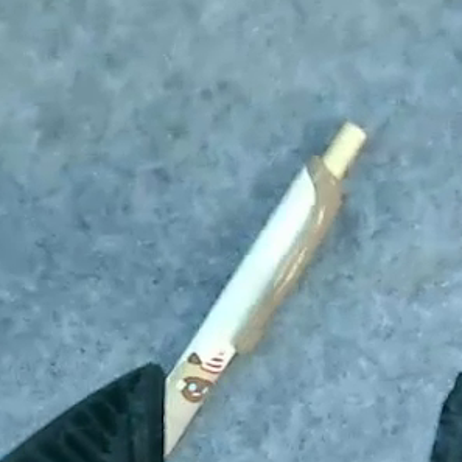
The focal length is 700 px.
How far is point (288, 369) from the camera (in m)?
0.183
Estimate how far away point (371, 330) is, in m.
0.179
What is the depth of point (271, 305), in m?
0.171
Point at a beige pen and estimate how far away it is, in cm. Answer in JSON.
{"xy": [283, 248], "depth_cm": 16.6}
